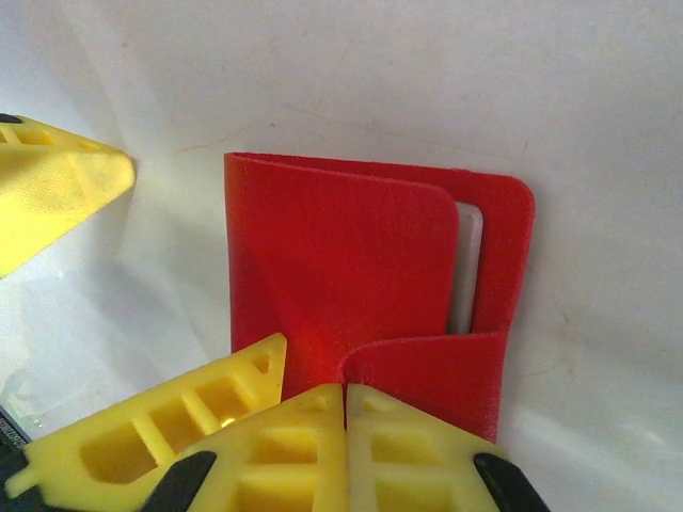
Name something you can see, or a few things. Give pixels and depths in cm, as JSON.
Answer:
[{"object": "card holder", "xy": [342, 257], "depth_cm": 10.2}]

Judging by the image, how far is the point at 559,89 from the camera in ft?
0.261

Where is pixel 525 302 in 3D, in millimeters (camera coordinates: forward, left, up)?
(92, -41, -10)

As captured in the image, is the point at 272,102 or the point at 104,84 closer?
the point at 272,102

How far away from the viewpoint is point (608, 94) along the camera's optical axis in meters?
0.076

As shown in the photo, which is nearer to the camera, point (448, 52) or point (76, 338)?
point (448, 52)

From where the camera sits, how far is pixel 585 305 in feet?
0.280

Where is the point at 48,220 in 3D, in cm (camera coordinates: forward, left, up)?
(15.1, 10.6, 1.3)

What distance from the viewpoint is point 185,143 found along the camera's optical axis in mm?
143

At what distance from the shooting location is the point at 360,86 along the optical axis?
0.336 feet

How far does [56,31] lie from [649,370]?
0.757 ft

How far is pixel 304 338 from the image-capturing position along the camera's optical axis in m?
0.116

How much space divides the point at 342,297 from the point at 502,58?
63 mm

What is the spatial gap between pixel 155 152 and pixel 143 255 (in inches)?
1.75

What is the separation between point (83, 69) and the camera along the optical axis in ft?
0.547

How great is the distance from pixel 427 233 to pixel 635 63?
0.153ft

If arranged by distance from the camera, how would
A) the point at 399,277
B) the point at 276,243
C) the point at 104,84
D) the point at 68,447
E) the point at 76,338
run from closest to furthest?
the point at 68,447 → the point at 399,277 → the point at 276,243 → the point at 104,84 → the point at 76,338

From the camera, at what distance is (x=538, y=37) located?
0.080 meters
